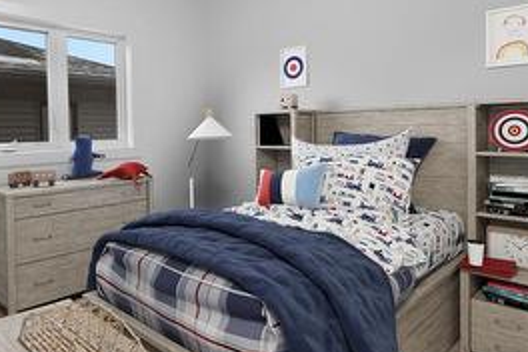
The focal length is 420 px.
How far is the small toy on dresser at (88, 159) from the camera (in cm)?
311.1
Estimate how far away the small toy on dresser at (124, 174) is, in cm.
309.0
